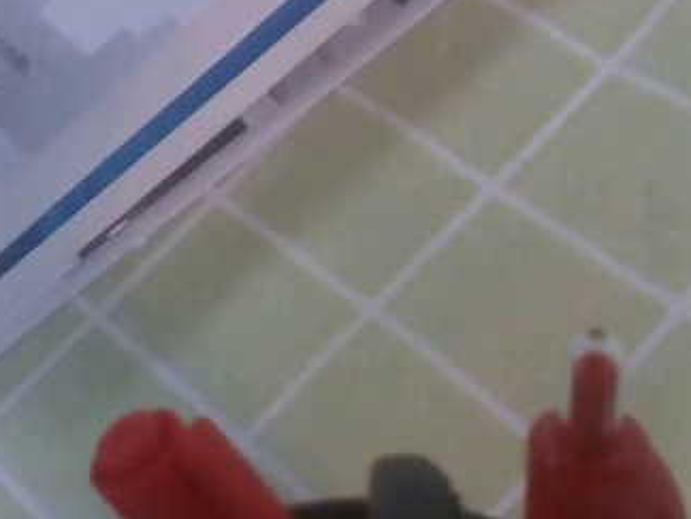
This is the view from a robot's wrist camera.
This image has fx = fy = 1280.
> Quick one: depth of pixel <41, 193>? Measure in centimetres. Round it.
The camera is 27 centimetres from pixel <41, 193>.
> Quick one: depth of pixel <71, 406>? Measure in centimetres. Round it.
The camera is 28 centimetres from pixel <71, 406>.
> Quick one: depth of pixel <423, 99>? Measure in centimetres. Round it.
The camera is 31 centimetres from pixel <423, 99>.
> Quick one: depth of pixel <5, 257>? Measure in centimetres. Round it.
The camera is 28 centimetres from pixel <5, 257>.
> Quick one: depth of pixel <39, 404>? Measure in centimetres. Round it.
The camera is 28 centimetres from pixel <39, 404>.
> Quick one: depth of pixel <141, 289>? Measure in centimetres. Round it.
The camera is 29 centimetres from pixel <141, 289>.
